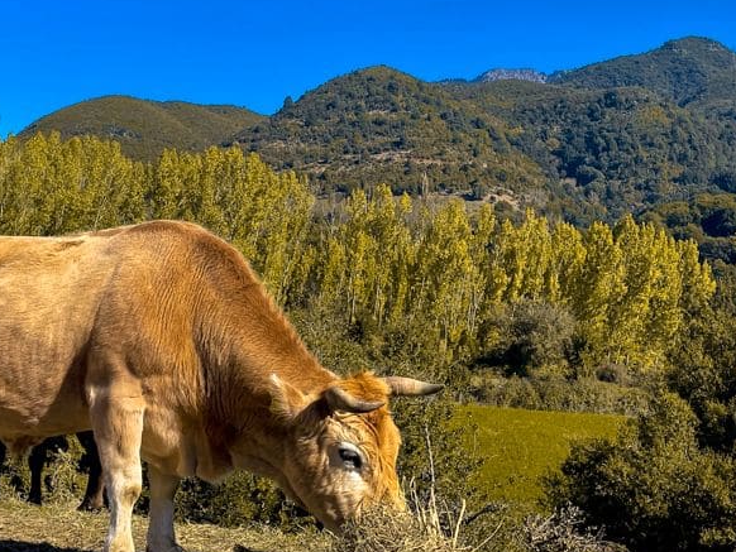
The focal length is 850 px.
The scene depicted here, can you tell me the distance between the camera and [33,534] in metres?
7.34

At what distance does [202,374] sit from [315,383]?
2.63 ft

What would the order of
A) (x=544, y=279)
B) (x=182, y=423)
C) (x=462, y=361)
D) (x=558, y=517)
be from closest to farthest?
(x=182, y=423) < (x=558, y=517) < (x=462, y=361) < (x=544, y=279)

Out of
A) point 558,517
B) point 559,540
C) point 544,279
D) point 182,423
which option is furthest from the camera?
point 544,279

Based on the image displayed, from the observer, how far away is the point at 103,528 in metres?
7.73

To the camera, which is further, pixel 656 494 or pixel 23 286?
pixel 656 494

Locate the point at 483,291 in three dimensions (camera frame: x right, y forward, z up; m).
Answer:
(9.52, 72.45, -1.17)

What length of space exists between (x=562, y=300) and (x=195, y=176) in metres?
31.6

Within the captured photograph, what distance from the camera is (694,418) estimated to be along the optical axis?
54.3ft

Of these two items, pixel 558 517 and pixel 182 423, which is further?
pixel 558 517

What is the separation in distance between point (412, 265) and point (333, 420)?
211ft

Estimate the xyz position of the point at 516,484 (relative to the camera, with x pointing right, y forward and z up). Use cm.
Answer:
(416, 2522, -588)

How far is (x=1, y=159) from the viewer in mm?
55474

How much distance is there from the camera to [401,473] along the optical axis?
49.5 feet

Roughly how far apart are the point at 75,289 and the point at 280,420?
1.79m

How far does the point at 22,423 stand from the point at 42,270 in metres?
1.12

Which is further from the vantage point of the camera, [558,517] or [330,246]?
[330,246]

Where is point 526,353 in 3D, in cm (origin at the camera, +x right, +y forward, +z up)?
(1168, 6540, -564)

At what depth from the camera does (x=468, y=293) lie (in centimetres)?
6909

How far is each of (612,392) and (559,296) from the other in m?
15.3

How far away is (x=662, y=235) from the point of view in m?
77.9

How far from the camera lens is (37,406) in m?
6.00

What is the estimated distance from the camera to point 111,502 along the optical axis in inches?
229
